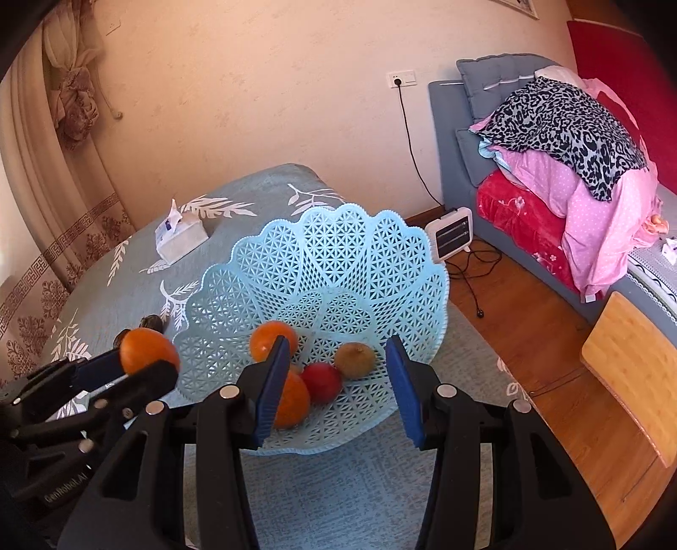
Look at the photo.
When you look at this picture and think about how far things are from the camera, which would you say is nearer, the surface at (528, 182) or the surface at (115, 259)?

The surface at (115, 259) is closer to the camera.

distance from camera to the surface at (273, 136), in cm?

I'd say 105.3 cm.

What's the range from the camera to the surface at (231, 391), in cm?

7.6 cm from the camera.

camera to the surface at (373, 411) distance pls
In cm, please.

Roughly 12.7 cm.

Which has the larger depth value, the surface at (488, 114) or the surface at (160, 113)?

The surface at (488, 114) is the farther one.

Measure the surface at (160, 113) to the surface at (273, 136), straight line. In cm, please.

It's about 56.9 cm.

